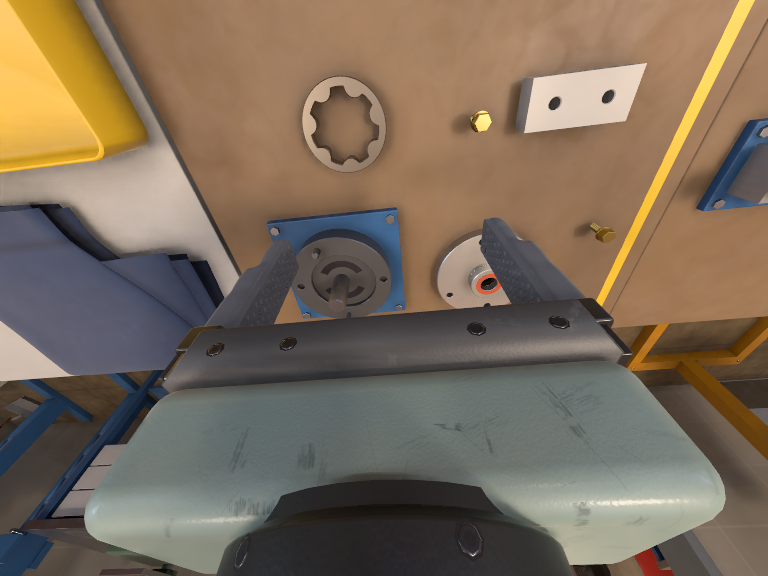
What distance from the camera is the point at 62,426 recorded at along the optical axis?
230.0 centimetres

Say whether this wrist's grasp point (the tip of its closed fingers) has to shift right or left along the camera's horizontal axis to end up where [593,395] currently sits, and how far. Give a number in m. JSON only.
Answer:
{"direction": "right", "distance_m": 0.040}

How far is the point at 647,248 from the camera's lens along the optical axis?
34.6 centimetres

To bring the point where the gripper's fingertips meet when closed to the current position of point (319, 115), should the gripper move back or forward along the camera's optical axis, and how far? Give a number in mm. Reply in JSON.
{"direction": "forward", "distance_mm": 96}

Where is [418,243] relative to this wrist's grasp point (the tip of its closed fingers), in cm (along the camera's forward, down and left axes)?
(17.9, -3.0, -4.2)

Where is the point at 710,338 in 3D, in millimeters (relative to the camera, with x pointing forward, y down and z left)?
(1705, 316, -2040)

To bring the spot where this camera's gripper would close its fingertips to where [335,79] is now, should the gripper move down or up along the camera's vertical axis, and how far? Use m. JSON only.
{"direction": "up", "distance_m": 0.150}

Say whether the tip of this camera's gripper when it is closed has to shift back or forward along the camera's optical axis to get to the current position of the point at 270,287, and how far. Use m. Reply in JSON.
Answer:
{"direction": "back", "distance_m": 0.031}

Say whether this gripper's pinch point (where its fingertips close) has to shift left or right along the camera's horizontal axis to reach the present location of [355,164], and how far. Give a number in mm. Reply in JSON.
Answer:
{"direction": "left", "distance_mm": 30}

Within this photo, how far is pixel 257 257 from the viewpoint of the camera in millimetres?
352

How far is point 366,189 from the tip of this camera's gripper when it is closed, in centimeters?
16.2

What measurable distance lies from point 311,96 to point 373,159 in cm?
7.3

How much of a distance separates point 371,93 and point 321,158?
7.2 cm

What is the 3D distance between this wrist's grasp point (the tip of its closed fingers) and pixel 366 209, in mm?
166

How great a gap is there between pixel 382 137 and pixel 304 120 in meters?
0.07

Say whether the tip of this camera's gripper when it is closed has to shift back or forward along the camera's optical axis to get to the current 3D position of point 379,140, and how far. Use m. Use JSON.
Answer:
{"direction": "forward", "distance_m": 0.097}

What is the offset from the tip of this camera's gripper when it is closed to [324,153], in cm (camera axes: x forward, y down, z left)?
(10.3, -10.5, 5.9)

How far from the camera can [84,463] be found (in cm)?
139.2

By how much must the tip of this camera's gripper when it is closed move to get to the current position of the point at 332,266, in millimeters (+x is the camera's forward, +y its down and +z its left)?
(166, 0, 63)

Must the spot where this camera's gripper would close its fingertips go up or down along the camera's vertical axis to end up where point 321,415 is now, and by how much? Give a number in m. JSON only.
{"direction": "down", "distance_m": 0.052}
